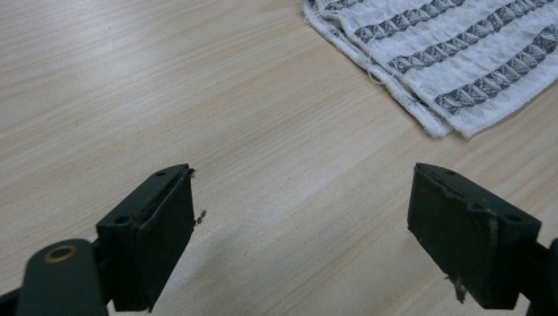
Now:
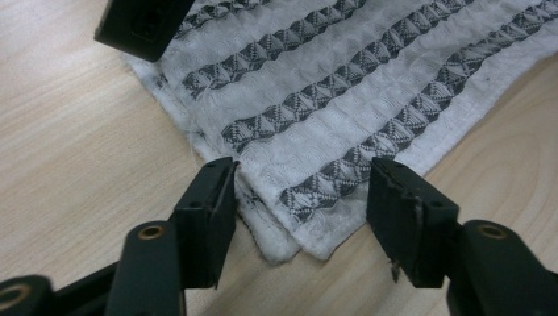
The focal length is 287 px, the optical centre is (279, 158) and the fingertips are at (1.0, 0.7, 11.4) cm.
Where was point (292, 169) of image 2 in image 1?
[441, 86]
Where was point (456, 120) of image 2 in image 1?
[548, 69]
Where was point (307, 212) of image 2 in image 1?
[454, 110]
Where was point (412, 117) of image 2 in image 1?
[517, 65]
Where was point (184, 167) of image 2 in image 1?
[363, 80]
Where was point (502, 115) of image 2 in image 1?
out of view
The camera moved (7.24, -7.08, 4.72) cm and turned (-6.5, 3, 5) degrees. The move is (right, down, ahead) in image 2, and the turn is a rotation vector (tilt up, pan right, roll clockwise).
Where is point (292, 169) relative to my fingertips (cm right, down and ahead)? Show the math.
Same point in image 1: (441, 86)
Lens distortion: small
With the camera's turn undone = (441, 86) rotated by (6.5, -3, -5) degrees = (419, 39)
Disparity in y = 39 - 169 = -130 px
Pixels from centre = 39 - 158 = -119 px
Depth = (focal length × move down - pixels from centre × move ahead) / disparity = (287 × (-7.08) - (-119) × 4.72) / (-130) = (-2031.96 - (-561.68)) / (-130) = -1470.28 / (-130) = 11.3 cm
Right of the camera = (x - centre x) × depth / focal length = (292 - 279) × 11.3 / 287 = 0.5 cm
Down from the camera = (y - centre y) × depth / focal length = (169 - 158) × 11.3 / 287 = 0.4 cm
Offset = (right, down, depth) - fingertips = (0.5, 0.4, 11.3) - (1.0, 0.7, 11.4) = (-0.5, -0.3, -0.1) cm
If I closed now, would that point be between the fingertips? yes
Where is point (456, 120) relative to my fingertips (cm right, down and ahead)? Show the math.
Same point in image 1: (548, 69)
Lens distortion: small
With the camera's turn undone = (548, 69) rotated by (6.5, -3, -5) degrees = (523, 14)
Disparity in y = 14 - 120 = -106 px
Pixels from centre = 14 - 158 = -144 px
Depth = (focal length × move down - pixels from centre × move ahead) / disparity = (287 × (-7.08) - (-144) × 4.72) / (-106) = (-2031.96 - (-679.68)) / (-106) = -1352.28 / (-106) = 12.8 cm
Right of the camera = (x - centre x) × depth / focal length = (456 - 279) × 12.8 / 287 = 7.9 cm
Down from the camera = (y - centre y) × depth / focal length = (120 - 158) × 12.8 / 287 = -1.7 cm
Offset = (right, down, depth) - fingertips = (7.9, -1.7, 12.8) - (1.0, 0.7, 11.4) = (6.9, -2.4, 1.4) cm
If I closed now, would that point be between the fingertips? no
